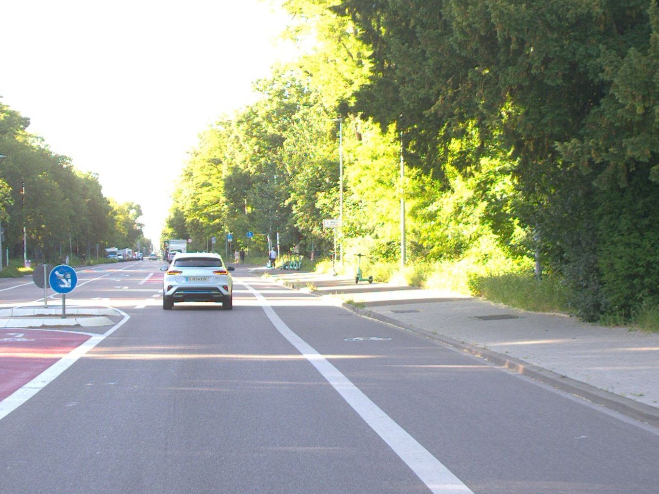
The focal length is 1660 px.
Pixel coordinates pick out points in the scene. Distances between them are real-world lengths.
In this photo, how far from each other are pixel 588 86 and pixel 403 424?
13382 mm

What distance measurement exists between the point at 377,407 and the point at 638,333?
10.1 m

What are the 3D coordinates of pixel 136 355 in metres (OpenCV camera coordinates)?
(-2.74, 1.53, 23.43)

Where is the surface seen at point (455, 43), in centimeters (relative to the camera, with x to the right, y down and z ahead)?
(198, -318, 2613)

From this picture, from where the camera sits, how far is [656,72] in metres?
23.4

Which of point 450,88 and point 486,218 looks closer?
point 450,88

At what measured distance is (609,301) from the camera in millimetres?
28293

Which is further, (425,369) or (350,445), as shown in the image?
(425,369)

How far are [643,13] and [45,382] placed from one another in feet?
37.8

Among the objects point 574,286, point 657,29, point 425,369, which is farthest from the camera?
point 574,286

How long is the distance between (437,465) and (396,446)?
3.79 feet

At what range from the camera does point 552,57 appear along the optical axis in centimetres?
2427

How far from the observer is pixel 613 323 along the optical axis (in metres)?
27.8

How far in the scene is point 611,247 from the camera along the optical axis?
28.5m

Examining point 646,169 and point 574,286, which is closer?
point 646,169

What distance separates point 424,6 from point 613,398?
37.1 ft

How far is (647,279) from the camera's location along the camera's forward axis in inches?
1071

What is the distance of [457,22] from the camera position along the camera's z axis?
27.1 meters

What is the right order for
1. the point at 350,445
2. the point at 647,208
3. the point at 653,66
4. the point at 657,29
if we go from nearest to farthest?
the point at 350,445 < the point at 653,66 < the point at 657,29 < the point at 647,208

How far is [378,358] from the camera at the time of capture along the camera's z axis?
2232 centimetres

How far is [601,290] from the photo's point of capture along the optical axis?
2848 centimetres

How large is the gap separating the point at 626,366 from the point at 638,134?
21.6 ft

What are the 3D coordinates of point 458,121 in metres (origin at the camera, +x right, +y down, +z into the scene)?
(2.21, -2.13, 28.47)
